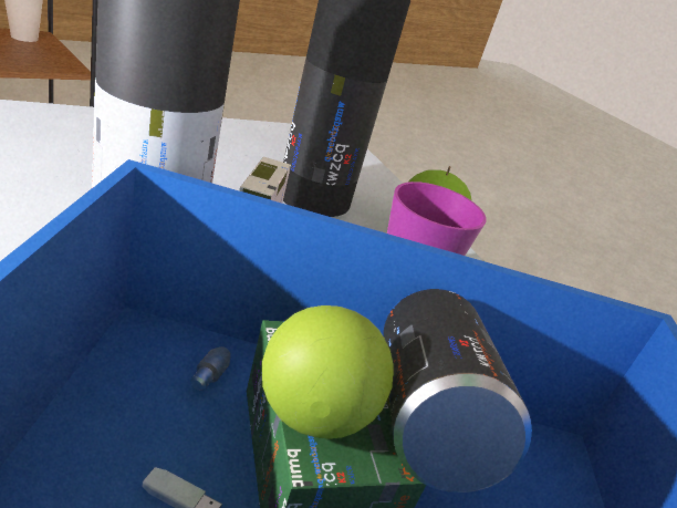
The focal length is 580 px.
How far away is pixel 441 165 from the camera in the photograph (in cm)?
291.6

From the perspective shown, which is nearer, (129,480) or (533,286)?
(129,480)

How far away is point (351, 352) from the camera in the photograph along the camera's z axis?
26.2 centimetres

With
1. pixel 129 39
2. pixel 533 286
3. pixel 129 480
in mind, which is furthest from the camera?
pixel 533 286

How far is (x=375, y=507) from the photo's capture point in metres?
0.29

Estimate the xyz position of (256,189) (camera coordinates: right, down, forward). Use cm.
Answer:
(-6.7, -5.2, 46.8)

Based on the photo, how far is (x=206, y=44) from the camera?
366 mm

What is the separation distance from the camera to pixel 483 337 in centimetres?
32.0

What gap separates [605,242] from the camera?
2.60 meters

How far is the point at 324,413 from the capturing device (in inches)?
10.31

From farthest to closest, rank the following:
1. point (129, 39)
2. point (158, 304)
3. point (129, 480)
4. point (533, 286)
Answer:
point (158, 304) > point (533, 286) > point (129, 39) > point (129, 480)

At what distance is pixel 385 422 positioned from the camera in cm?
31.5

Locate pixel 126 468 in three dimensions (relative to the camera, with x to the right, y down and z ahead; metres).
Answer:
(-0.119, 0.121, 0.324)

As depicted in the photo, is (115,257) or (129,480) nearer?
(129,480)

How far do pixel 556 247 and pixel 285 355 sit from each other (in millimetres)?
2356

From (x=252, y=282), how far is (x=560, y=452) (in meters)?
0.26

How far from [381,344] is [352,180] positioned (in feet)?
1.26

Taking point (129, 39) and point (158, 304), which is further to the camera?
point (158, 304)

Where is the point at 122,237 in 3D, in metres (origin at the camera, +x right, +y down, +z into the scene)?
(-0.146, -0.011, 0.389)

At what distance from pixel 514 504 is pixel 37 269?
1.039 feet

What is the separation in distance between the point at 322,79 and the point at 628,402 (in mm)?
391

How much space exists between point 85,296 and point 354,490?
202mm

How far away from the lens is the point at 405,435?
272 millimetres
